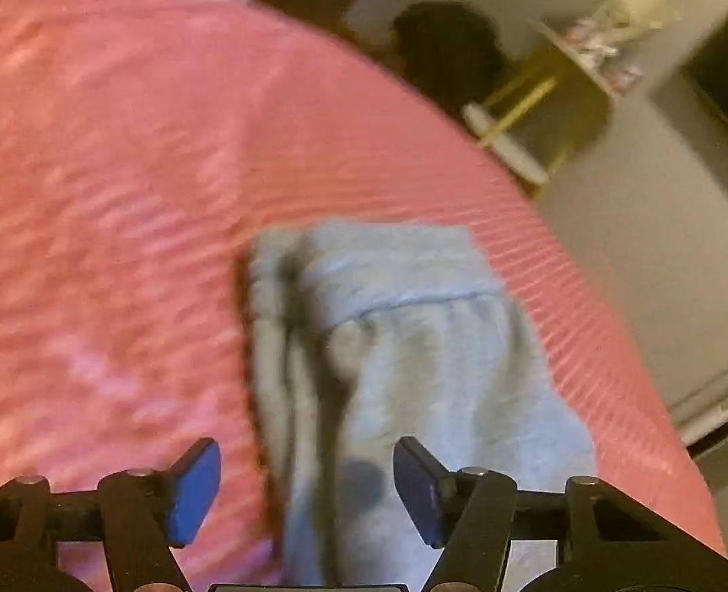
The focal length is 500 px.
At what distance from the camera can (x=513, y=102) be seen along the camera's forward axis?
5.340 ft

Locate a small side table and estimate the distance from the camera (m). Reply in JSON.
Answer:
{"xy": [528, 130], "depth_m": 1.813}

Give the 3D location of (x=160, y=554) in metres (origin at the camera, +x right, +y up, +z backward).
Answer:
(-0.031, -0.040, -0.067)

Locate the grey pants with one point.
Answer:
(411,354)

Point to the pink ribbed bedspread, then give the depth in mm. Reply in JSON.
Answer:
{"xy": [1, 219], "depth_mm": 190}

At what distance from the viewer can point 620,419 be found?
45.2 centimetres

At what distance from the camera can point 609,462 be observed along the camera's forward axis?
15.51 inches

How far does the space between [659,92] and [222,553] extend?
6.440ft

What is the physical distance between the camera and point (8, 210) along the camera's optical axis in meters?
0.196

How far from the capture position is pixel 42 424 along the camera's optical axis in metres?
0.154

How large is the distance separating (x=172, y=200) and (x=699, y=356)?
1869 mm

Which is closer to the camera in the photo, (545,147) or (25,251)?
(25,251)

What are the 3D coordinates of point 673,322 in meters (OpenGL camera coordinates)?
(1.134, -0.071, -1.612)

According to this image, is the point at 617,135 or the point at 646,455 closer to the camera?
the point at 646,455

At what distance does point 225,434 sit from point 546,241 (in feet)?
1.662

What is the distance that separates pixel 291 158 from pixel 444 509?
0.301 m

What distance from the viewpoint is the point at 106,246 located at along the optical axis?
0.720ft

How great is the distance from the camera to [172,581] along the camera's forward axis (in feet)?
0.198

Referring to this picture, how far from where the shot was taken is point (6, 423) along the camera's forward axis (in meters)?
0.145
